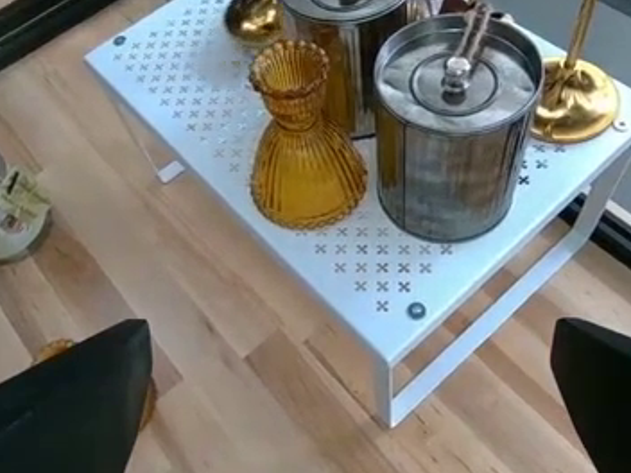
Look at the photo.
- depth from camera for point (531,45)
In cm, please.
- 26.3 cm
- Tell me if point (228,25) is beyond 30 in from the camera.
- No
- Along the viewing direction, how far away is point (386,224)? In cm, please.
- 32.7 cm
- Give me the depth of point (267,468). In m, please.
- 0.414 m
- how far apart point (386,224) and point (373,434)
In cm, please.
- 17.4 cm
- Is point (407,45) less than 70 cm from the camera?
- Yes
